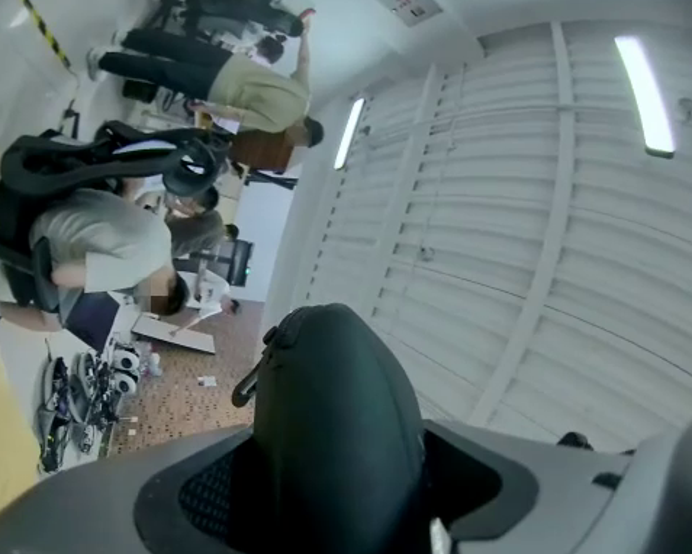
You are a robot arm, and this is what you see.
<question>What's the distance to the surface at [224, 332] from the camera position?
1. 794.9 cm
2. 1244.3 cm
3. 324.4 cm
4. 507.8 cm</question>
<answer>4</answer>
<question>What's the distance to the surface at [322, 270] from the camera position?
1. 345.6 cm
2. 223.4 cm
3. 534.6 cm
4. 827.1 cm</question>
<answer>1</answer>
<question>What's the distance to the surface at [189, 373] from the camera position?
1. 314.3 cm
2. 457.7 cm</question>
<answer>1</answer>
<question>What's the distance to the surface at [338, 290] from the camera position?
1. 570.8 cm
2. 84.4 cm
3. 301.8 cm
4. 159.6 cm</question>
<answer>3</answer>
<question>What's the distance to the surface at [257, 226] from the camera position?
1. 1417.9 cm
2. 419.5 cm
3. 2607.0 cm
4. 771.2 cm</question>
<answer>4</answer>
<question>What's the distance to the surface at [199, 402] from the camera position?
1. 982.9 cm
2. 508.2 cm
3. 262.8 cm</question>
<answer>3</answer>
